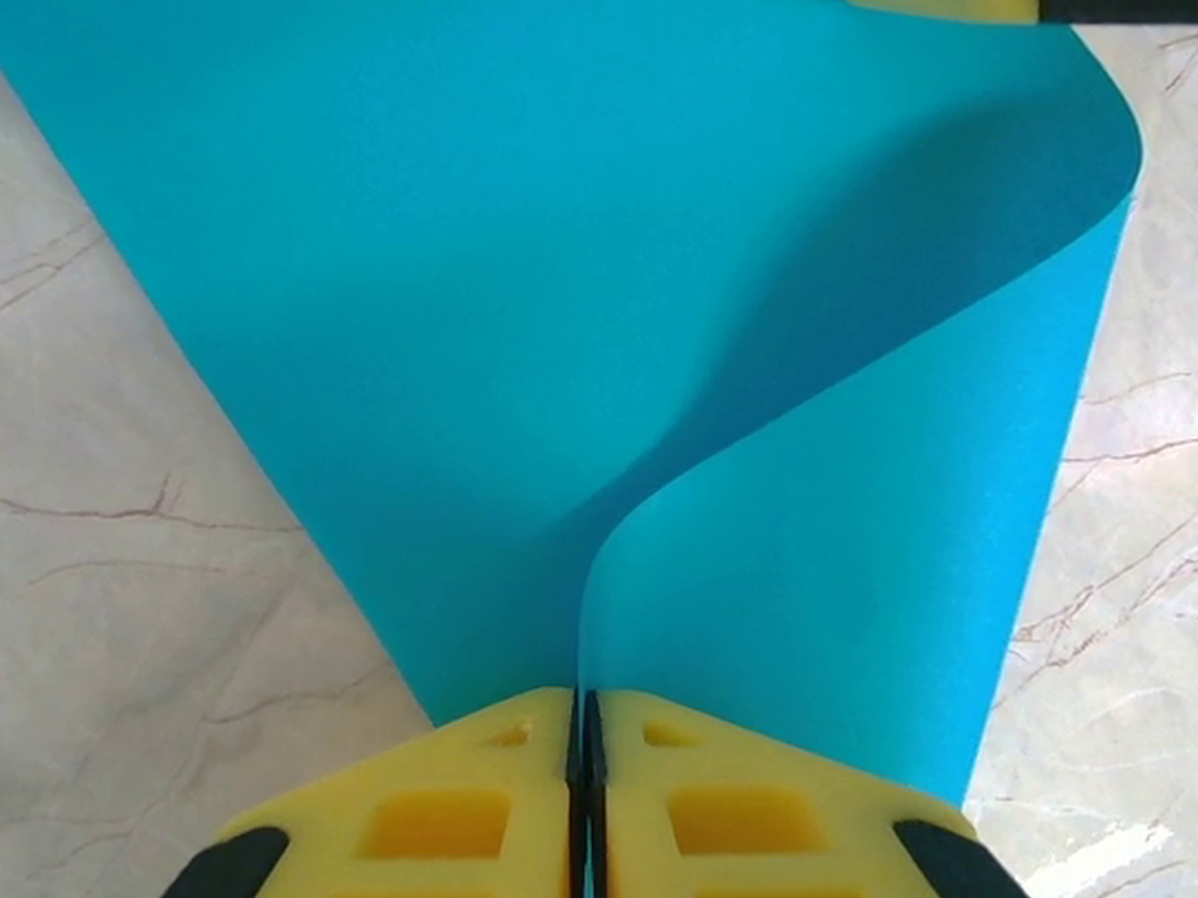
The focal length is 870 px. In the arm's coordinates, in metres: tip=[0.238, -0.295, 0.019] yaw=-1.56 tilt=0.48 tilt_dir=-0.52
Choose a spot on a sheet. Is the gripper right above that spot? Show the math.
Sheet: pixel (548, 250)
Spot straight below the gripper: (580, 724)
Gap right in the image ~ -0.003 m
Gap up in the image ~ 0.051 m
Image right, in the arm's axes = (cos(yaw), sin(yaw)) = (cos(-1.56), sin(-1.56)) = (0.011, -1.000)
Image up, in the arm's axes = (-sin(yaw), cos(yaw)) = (1.000, 0.011)
Move = gap right * image right + gap up * image up = -0.003 * (0.011, -1.000) + 0.051 * (1.000, 0.011) = (0.051, 0.004) m
New position = tip + move = (0.238, -0.295) + (0.051, 0.004) = (0.289, -0.291) m
Distance to move = sqrt(0.051**2 + 0.004**2) = 0.051 m
Lined up (within 0.02 m)? 0.051 >= 0.02, so no
